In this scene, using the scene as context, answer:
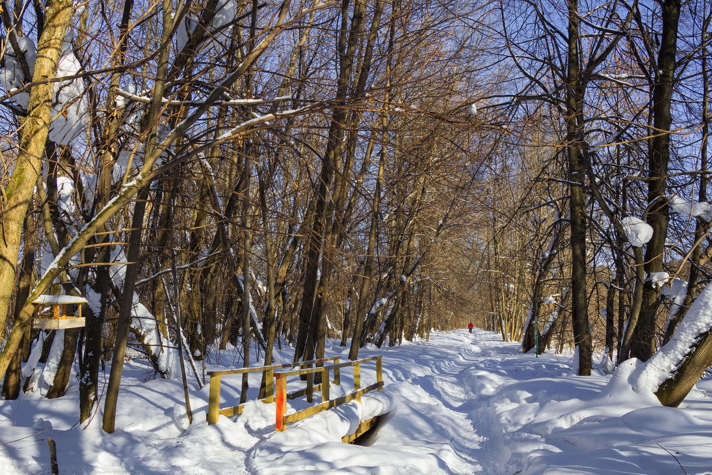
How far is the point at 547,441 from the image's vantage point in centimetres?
660

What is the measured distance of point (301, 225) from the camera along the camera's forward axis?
19.0 feet

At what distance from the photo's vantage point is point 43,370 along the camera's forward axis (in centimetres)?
827

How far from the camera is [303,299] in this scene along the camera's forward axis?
10478 millimetres

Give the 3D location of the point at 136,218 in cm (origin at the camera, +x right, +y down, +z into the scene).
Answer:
(-243, -21, 627)

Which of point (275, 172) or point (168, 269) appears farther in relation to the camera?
point (275, 172)

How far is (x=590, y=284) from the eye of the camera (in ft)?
79.2

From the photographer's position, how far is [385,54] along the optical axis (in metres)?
6.16

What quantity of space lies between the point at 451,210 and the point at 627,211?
6.65 meters

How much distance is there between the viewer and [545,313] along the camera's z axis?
2532cm

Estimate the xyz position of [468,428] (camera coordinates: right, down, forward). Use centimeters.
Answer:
(178, 302, 910)

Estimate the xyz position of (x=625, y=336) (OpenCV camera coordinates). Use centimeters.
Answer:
(475, 173, 1014)

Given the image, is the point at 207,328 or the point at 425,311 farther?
the point at 425,311

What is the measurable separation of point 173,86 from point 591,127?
21.7ft

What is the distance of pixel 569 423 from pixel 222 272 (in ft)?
28.0

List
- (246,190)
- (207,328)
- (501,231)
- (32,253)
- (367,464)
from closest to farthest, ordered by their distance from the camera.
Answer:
(367,464), (32,253), (246,190), (501,231), (207,328)

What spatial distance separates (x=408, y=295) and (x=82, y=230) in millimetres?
22606

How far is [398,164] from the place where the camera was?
505 inches

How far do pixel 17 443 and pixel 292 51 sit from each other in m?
9.29

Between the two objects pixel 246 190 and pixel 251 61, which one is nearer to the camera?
pixel 251 61

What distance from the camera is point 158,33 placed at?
8.90 meters

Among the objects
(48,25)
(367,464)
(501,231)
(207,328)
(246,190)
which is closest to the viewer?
(48,25)

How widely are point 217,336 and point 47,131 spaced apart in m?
11.7
